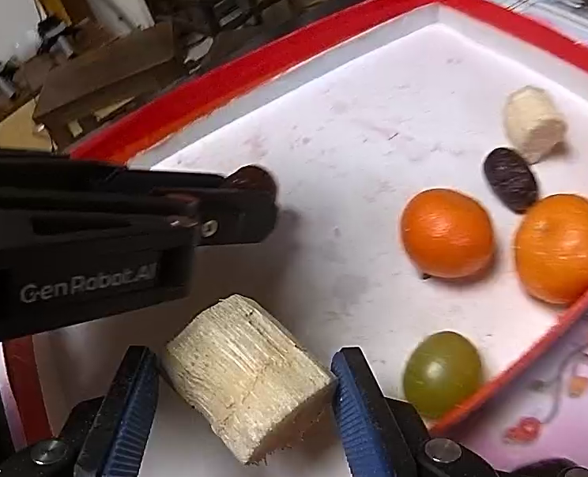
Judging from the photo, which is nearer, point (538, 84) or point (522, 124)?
point (522, 124)

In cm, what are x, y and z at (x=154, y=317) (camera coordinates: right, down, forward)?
(-5.6, 3.2, 18.9)

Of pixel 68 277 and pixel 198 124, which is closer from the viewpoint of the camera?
pixel 68 277

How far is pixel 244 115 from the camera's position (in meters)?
0.267

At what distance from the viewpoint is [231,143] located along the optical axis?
0.827 feet

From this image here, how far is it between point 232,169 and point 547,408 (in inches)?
6.93

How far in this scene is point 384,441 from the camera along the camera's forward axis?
0.082m

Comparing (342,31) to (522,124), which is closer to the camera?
(522,124)

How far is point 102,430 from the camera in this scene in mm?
79

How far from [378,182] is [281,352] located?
0.399 ft

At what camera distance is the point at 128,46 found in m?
1.099

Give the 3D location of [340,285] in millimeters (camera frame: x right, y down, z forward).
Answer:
(17, 18, 181)

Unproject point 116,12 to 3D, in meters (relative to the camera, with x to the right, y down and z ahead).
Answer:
(-0.720, -0.950, 1.775)

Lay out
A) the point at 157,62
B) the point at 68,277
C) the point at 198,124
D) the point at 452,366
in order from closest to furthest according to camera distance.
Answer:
the point at 68,277, the point at 452,366, the point at 198,124, the point at 157,62

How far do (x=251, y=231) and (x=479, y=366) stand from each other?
0.287 feet

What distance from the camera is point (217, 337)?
0.108 meters

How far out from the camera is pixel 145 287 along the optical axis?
99 millimetres

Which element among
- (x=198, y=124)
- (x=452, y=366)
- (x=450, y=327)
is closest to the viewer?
(x=452, y=366)

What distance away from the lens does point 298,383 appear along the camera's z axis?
0.102m

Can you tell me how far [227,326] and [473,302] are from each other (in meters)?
0.095

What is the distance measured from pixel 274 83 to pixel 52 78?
1.096 meters

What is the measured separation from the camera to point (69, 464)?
0.230 ft

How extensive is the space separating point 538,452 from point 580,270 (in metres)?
0.058
